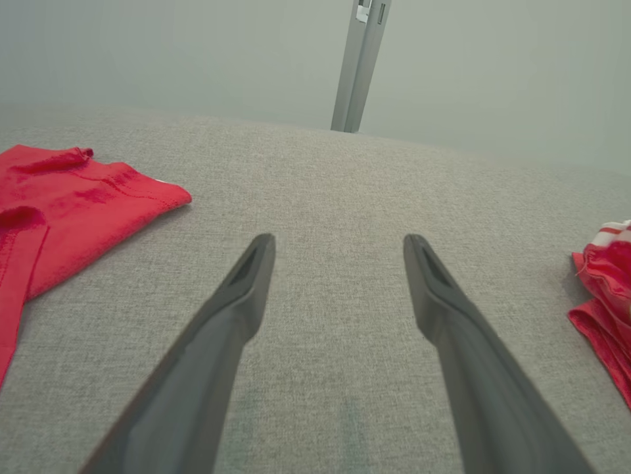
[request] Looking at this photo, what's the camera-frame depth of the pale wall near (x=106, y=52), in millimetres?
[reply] 588 mm
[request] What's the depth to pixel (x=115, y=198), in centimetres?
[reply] 21.8 cm
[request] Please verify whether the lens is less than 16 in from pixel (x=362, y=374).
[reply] yes
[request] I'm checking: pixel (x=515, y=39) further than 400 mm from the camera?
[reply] yes
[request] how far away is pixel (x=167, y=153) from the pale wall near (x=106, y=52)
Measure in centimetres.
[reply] 47.8 cm
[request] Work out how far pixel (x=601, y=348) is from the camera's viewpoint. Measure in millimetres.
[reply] 194 mm
